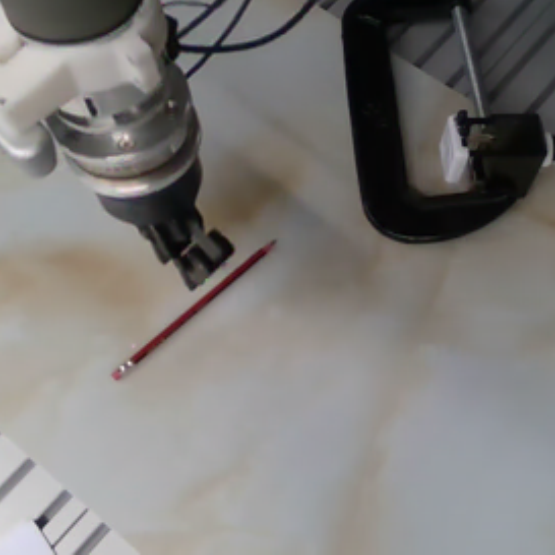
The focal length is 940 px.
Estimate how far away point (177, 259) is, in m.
0.693
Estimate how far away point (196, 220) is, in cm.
65.5
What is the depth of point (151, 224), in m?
0.659
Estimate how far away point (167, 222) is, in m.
0.648
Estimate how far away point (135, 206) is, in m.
0.617
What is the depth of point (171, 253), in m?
0.685
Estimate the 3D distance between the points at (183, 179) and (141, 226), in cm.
9.9
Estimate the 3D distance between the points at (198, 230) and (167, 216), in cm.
2.7
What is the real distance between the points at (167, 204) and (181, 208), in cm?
1.5
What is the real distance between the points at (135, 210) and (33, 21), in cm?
17.4
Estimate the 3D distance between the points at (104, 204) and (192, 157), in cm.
6.7
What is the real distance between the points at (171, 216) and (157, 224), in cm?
2.9
